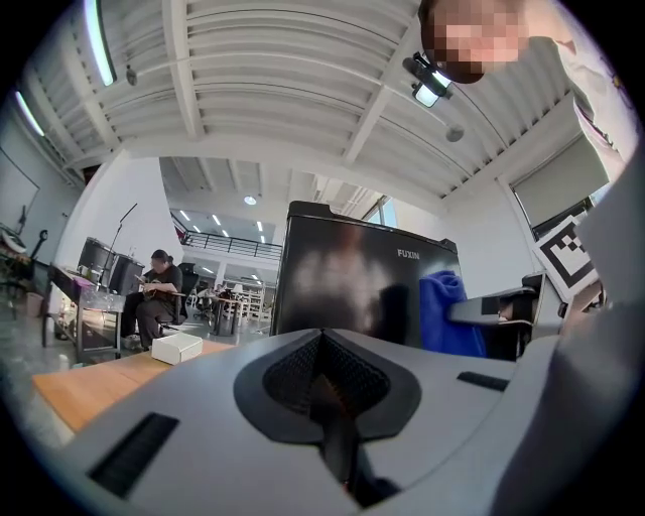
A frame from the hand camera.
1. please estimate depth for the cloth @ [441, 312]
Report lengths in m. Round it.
About 0.15 m from the camera.
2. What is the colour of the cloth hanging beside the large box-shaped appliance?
The cloth is blue.
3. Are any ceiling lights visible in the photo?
Yes, several are visible.
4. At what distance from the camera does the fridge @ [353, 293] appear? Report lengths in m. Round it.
Looks like 0.20 m.
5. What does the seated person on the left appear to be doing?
The seated person appears to be looking down at something held in the hands.
